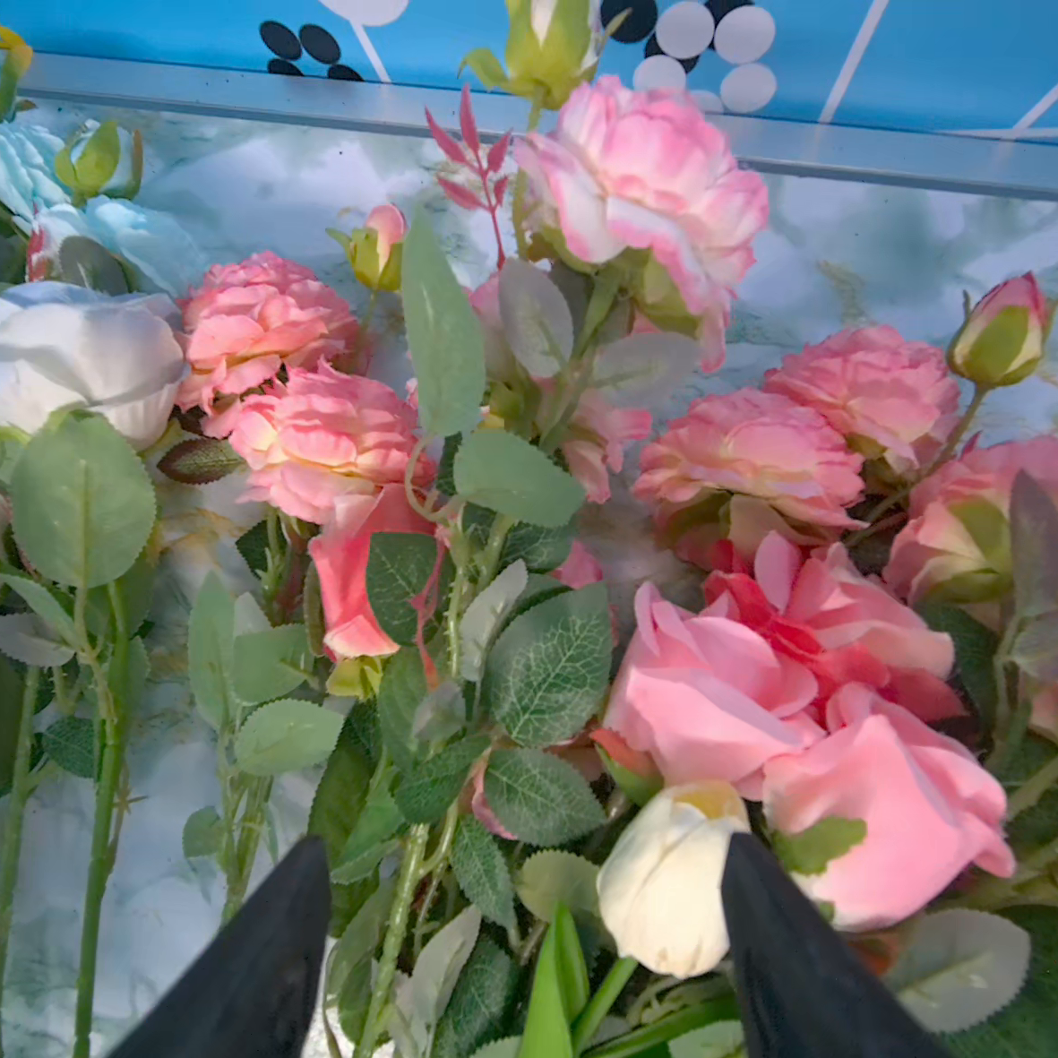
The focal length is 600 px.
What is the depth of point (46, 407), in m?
0.192
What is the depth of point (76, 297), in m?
0.194
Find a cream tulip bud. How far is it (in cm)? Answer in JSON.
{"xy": [658, 886], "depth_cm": 14.3}
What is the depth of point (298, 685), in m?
0.223
